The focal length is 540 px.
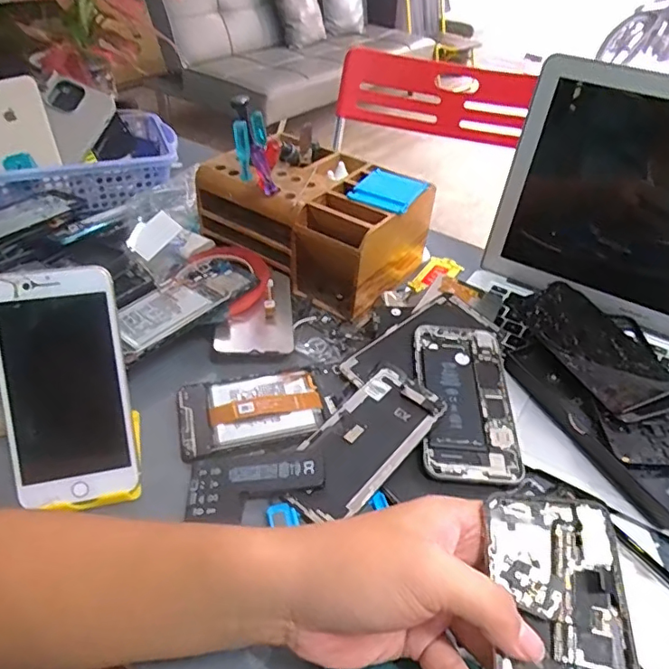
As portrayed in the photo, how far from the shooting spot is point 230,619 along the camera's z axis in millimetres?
263

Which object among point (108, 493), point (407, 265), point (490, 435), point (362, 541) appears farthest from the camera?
point (407, 265)

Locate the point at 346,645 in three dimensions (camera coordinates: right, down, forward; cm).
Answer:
(0.6, 15.2, 26.4)

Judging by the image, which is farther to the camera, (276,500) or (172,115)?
(172,115)

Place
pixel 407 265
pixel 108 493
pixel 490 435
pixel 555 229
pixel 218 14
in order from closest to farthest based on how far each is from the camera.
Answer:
pixel 108 493 < pixel 490 435 < pixel 407 265 < pixel 555 229 < pixel 218 14

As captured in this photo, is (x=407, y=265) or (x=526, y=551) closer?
(x=526, y=551)

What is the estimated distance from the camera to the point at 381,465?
1.281 feet

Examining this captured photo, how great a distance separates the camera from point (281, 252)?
0.542 meters

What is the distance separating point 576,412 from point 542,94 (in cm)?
28.9

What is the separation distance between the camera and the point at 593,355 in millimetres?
458

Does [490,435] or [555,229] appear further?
[555,229]

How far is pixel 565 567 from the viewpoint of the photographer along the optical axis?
27.6 cm

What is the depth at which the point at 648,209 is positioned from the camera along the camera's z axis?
785 mm

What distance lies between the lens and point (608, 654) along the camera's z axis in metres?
0.255

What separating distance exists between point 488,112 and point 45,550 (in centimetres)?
105.1

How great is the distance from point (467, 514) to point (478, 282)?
0.349 meters

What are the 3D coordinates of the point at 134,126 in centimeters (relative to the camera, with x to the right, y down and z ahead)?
(-26.9, -28.0, 72.6)

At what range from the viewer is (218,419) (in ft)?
1.390

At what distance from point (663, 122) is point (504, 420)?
0.965 meters

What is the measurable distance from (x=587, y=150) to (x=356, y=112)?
1.548ft

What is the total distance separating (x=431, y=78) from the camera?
3.485 ft

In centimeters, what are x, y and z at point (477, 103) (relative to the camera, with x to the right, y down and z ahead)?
(28.5, -46.0, 107.5)

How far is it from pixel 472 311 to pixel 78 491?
1.190ft
